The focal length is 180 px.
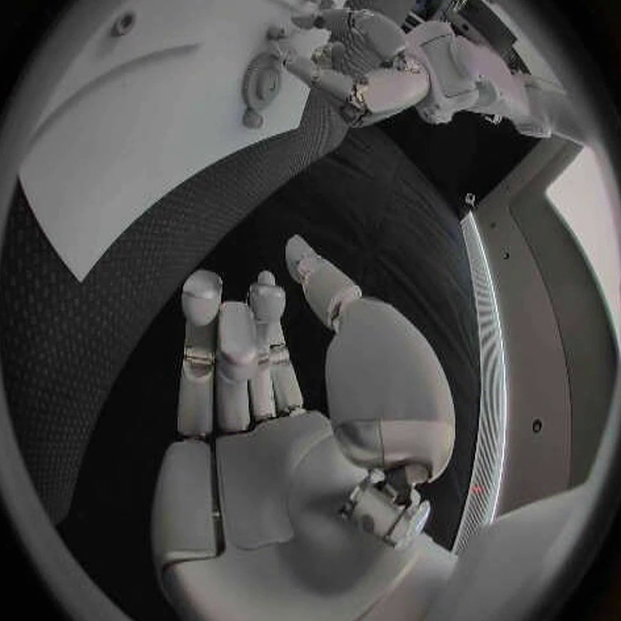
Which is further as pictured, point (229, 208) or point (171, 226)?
point (229, 208)

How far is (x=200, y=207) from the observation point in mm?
194

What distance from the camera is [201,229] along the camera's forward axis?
0.729 feet

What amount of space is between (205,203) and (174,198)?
0.058 metres

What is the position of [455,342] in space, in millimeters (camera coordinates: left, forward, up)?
(-1088, 1047, -192)

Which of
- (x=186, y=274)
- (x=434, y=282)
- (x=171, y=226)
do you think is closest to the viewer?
(x=171, y=226)

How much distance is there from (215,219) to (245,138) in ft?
0.354

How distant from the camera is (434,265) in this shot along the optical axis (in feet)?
3.897

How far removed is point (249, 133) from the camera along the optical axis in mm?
186

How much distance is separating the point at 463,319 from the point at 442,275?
35.8 cm

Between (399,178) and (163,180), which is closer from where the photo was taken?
(163,180)

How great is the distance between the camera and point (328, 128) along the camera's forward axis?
408mm

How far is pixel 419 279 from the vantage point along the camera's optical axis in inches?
42.03

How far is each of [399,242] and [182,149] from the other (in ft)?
4.151

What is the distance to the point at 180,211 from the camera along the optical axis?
16.6 centimetres

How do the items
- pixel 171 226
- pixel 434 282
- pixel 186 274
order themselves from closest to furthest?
pixel 171 226 → pixel 186 274 → pixel 434 282

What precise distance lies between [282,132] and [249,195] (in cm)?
11.2

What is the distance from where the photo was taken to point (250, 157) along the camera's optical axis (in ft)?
0.744

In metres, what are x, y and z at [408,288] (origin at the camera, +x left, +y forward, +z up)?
(-0.620, 1.009, 0.110)

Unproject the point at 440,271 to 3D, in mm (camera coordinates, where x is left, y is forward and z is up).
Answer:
(-1051, 1190, 251)

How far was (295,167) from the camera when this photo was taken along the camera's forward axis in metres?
0.399

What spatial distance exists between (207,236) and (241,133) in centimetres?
13.5

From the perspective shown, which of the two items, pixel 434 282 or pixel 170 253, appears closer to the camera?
pixel 170 253
